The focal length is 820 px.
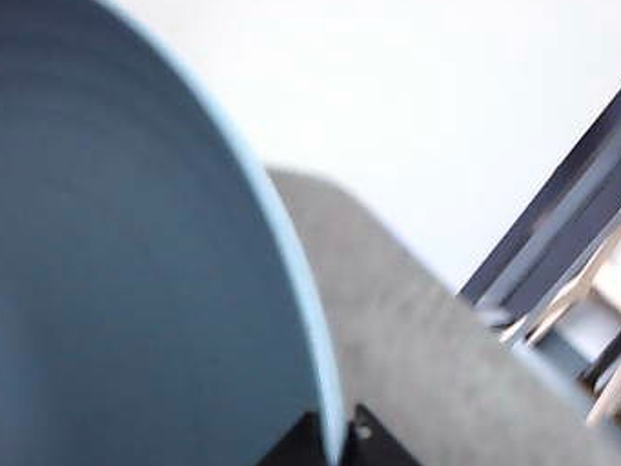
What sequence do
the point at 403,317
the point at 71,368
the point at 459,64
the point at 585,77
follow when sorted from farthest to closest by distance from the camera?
the point at 585,77 → the point at 459,64 → the point at 403,317 → the point at 71,368

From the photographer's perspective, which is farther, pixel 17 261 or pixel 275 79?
pixel 275 79

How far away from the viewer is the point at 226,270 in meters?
0.167

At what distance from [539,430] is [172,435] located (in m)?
0.667

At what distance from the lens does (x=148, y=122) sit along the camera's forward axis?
0.174m

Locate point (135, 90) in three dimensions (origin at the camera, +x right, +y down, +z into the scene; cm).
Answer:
(-3.6, -3.0, 17.4)

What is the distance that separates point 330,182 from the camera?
1.034 m

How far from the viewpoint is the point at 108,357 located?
18.2cm

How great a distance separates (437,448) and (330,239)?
11.77 inches

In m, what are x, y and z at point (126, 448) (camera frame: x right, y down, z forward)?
(-0.040, 0.047, 0.178)

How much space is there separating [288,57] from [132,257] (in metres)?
0.709

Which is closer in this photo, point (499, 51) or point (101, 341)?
point (101, 341)

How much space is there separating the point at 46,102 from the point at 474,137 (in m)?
1.120

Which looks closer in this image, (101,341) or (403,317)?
(101,341)

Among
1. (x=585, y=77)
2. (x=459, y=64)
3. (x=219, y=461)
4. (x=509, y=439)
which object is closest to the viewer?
(x=219, y=461)

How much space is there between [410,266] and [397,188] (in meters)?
0.269

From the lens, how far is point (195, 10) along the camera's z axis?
744 mm

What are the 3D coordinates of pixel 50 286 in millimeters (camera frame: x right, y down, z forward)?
(-59, 12, 189)

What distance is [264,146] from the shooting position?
36.74 inches

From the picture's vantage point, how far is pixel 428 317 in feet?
2.781

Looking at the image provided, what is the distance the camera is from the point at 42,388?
0.623ft

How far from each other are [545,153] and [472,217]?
180mm

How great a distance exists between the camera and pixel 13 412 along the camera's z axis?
0.631ft
